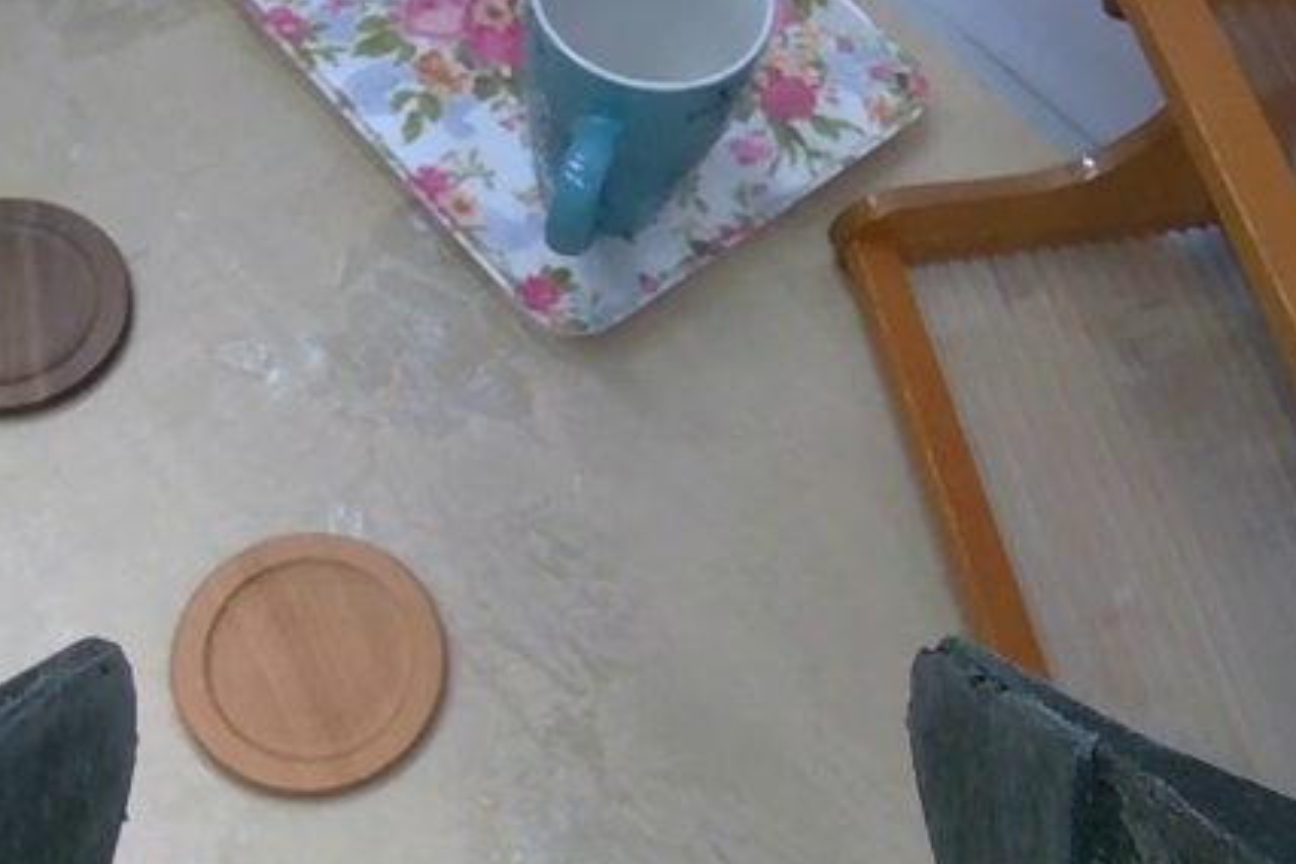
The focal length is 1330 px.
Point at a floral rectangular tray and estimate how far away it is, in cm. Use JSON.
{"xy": [378, 7], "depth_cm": 54.9}
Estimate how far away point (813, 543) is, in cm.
48.3
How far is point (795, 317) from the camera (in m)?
0.518
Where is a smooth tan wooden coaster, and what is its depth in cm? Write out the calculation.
Location: (305, 661)
Opposite edges: (171, 664), (448, 664)
Size in pixels = 448 - 171 = 277 px
Physical size ~ 9.1 cm
Distance from the camera = focal length * physical size / size in pixels = 1330 * 9.1 / 277 = 43.7 cm
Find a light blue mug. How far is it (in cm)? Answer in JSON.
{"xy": [637, 34], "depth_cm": 47.9}
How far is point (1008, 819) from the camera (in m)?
0.120
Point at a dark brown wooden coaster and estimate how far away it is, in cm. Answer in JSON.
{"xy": [4, 305], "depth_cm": 47.5}
